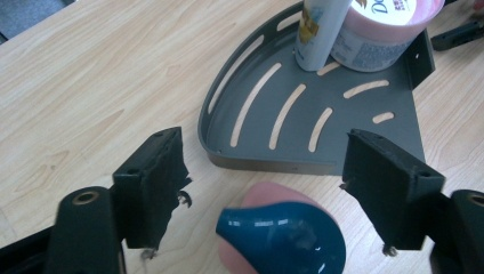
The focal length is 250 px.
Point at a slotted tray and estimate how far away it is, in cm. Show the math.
Location: (264, 53)
Edge pixels: (215, 80), (413, 102)
Apparent span = √((413 − 215)² + (102 − 80)²) = 199 px
Actual span ≈ 21.7 cm
Depth = focal length × actual span / apparent span = 250 × 21.7 / 199 = 27.3 cm
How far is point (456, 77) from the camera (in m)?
0.280
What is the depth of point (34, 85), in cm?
30.1
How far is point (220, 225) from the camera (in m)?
0.094
